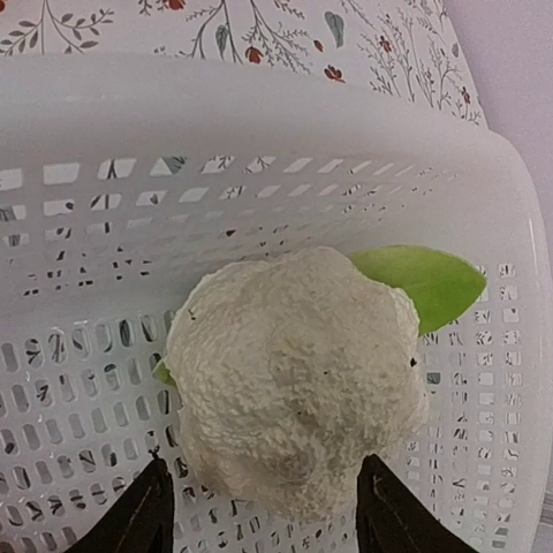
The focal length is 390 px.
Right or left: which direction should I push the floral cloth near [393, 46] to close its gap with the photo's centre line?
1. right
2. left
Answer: 2.
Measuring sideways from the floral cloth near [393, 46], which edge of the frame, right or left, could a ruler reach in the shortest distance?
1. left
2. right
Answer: 2.
